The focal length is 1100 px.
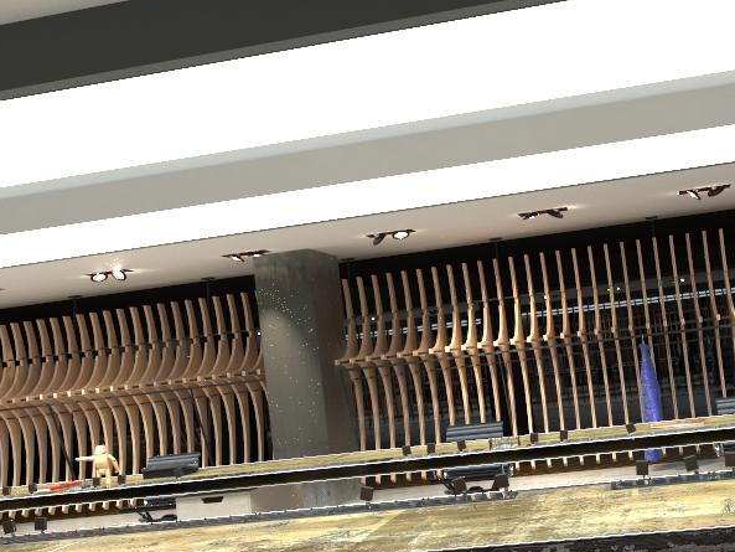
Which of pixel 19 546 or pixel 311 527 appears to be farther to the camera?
pixel 19 546

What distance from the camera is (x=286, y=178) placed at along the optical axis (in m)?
6.85

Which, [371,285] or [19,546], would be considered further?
[371,285]

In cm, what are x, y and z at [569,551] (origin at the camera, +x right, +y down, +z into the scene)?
(66, 90, 355)

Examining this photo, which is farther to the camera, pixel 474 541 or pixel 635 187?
pixel 635 187

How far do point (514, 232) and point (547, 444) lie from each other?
5.56 m

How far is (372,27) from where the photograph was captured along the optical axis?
3784 millimetres

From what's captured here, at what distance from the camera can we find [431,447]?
7498 millimetres

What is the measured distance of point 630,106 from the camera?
6.33 metres

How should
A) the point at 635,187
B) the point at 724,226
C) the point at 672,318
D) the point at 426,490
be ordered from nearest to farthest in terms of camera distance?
the point at 635,187 → the point at 426,490 → the point at 724,226 → the point at 672,318

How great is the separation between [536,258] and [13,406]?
8.35m

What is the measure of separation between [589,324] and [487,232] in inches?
291

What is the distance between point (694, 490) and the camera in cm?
437

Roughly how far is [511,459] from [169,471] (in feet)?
8.95

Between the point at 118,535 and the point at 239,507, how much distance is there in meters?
2.66

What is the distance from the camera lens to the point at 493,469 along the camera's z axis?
8.76 m

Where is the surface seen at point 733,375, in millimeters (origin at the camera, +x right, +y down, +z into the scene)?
(6258, 1695, 18423)

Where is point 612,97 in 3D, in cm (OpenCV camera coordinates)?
(140, -102, 622)

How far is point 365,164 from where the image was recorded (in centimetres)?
673

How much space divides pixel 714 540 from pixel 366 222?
7.20 meters

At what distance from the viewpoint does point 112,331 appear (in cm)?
1400

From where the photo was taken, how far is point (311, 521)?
4.88m

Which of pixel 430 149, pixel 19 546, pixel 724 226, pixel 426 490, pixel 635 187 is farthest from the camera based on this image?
pixel 724 226
